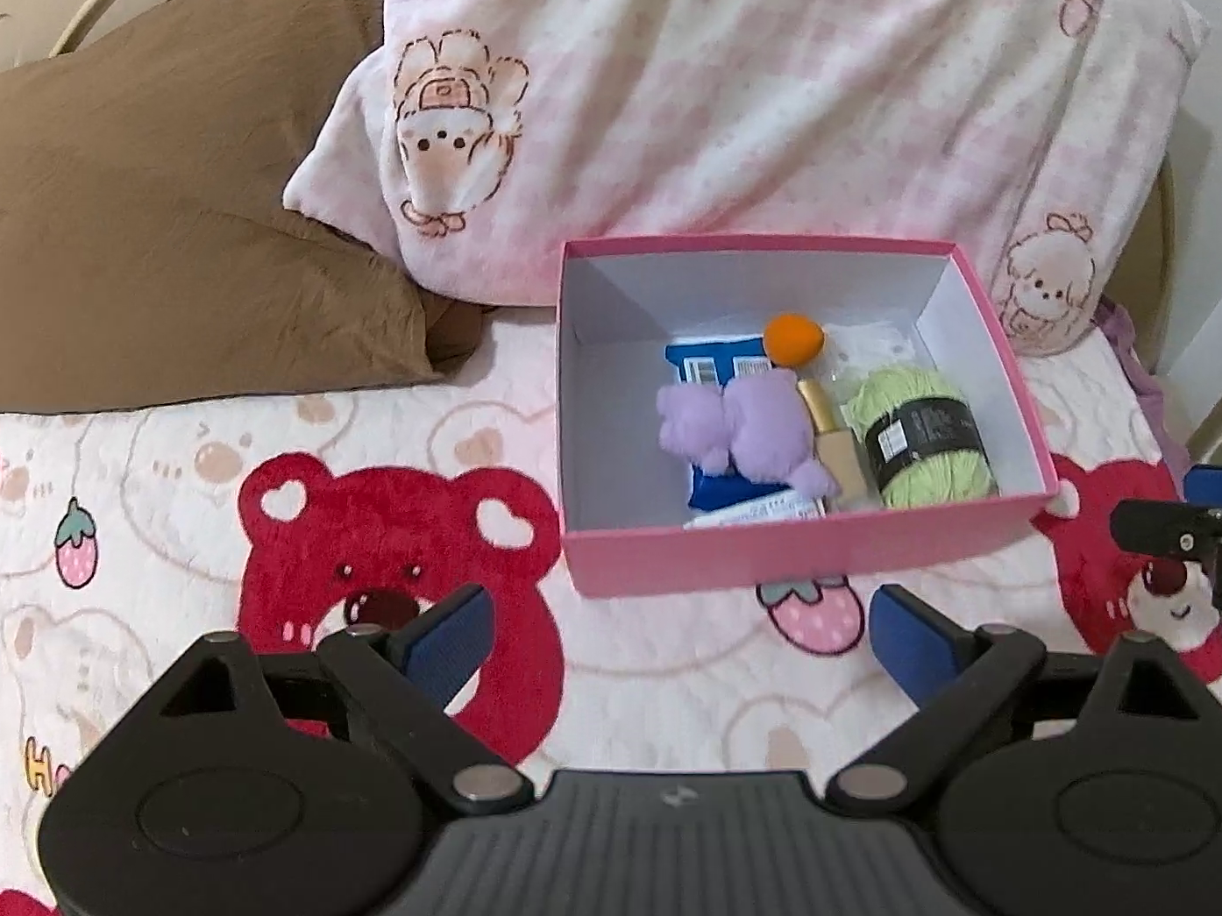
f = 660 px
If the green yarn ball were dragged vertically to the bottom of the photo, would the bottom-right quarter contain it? yes
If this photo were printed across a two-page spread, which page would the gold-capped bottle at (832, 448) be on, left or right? right
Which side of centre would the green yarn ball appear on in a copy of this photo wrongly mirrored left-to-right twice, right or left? right
